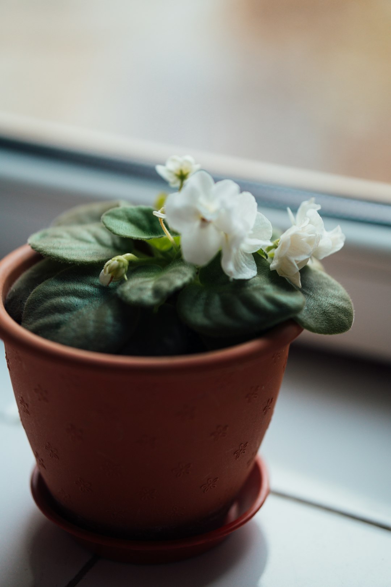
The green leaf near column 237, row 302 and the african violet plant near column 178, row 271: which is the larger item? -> The african violet plant.
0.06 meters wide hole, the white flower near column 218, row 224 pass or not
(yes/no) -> Yes.
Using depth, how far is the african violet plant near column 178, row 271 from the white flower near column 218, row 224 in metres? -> 0.032 meters.
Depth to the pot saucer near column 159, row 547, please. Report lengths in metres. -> 0.348 meters.
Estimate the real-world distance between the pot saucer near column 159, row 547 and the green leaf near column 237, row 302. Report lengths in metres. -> 0.118 meters.
